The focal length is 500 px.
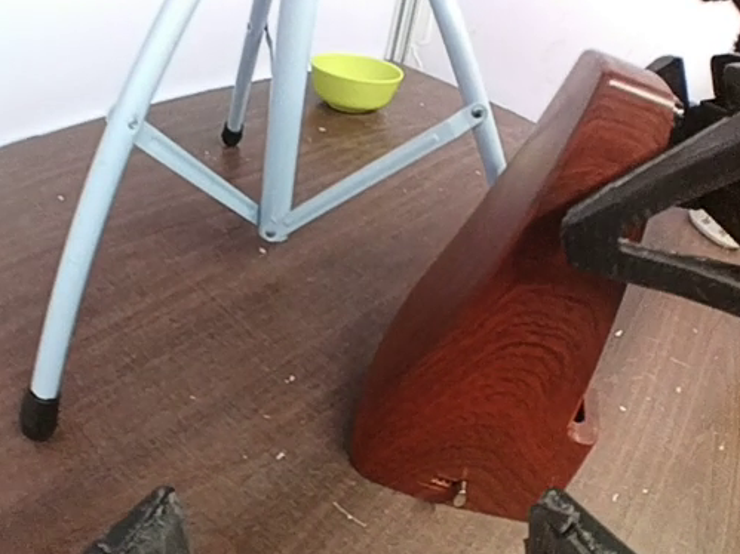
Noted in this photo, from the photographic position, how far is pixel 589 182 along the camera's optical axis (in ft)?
0.452

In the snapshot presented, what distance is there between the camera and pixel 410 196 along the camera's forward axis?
1.450 feet

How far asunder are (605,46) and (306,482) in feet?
2.332

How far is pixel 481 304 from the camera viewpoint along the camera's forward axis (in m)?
0.164

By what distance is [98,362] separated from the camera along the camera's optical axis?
0.805 feet

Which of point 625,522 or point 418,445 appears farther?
point 625,522

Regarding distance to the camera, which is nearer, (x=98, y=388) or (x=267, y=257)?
(x=98, y=388)

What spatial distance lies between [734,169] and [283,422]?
221mm

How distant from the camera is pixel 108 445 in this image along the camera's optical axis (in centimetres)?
21.0

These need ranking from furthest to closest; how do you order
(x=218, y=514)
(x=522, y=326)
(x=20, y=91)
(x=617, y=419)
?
(x=20, y=91)
(x=617, y=419)
(x=218, y=514)
(x=522, y=326)

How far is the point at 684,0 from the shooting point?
0.526 meters

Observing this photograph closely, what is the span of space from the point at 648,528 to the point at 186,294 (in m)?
0.308

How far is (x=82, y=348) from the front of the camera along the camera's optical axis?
0.815 feet

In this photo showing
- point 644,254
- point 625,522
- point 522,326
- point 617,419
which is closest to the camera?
point 644,254

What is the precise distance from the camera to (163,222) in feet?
1.146

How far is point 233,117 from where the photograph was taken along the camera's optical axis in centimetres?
41.9

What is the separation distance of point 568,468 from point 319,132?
16.62 inches

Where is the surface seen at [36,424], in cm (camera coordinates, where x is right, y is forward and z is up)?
(-15.6, 19.2, -7.1)

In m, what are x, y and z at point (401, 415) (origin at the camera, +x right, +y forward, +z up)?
(0.013, 0.200, -0.057)

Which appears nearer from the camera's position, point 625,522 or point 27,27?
point 625,522

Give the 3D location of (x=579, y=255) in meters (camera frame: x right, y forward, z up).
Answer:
(0.058, 0.131, 0.006)

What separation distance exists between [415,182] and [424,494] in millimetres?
311

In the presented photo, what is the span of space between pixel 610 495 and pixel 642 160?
197 millimetres
